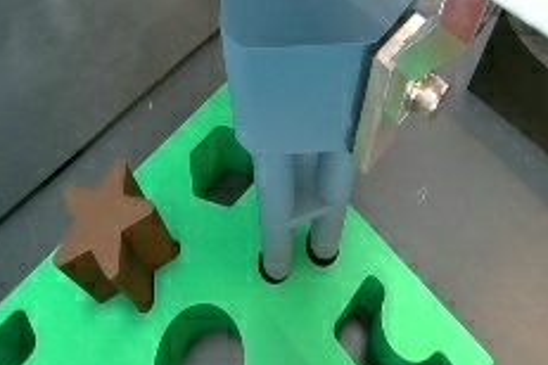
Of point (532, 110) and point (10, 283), point (532, 110) is higher.
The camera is 10.8 inches above the table.
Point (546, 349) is 0.0 inches above the table.
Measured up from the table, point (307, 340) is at 1.9 inches.
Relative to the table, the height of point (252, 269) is 1.9 inches.
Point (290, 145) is 6.2 inches above the table.
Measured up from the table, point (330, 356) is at 1.9 inches.
